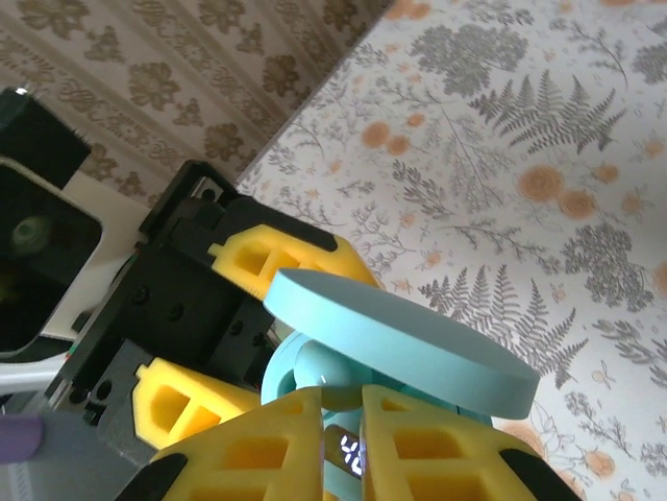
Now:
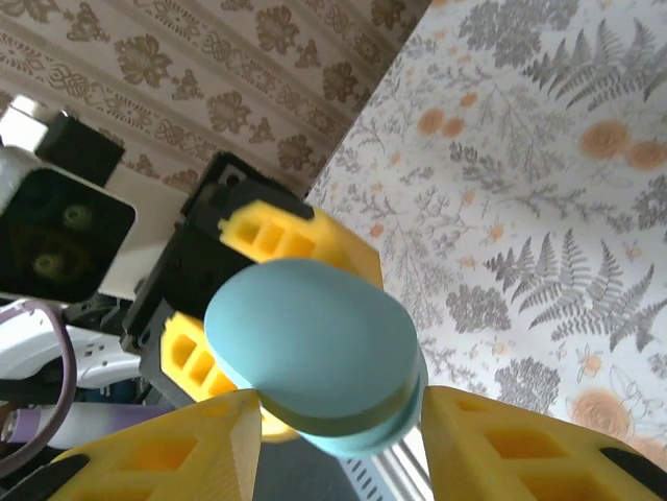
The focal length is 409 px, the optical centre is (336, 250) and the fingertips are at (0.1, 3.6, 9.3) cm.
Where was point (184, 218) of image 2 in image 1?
[148, 237]
